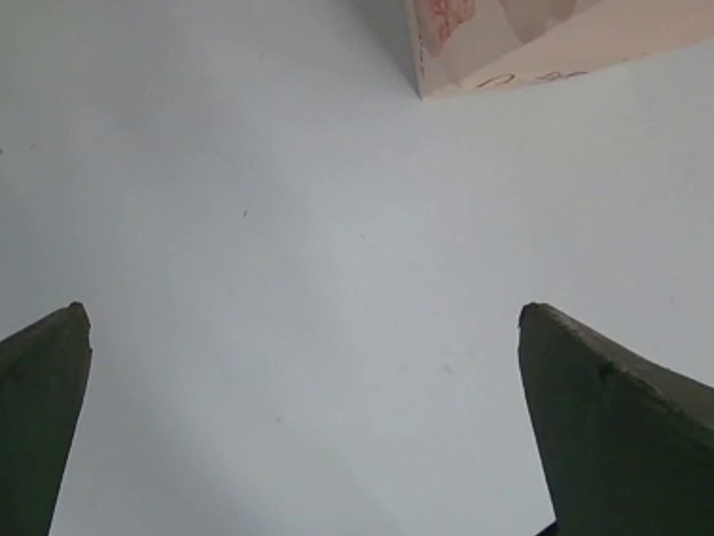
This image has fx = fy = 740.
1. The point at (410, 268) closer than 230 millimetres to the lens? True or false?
False
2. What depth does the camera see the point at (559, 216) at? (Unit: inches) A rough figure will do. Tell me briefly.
The point at (559, 216) appears at a camera distance of 15 inches.
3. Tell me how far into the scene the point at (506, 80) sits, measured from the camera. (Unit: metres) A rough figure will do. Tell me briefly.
The point at (506, 80) sits 0.31 metres from the camera.
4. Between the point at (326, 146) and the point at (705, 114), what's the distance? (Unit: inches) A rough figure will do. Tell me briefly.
The distance of the point at (326, 146) from the point at (705, 114) is about 8 inches.
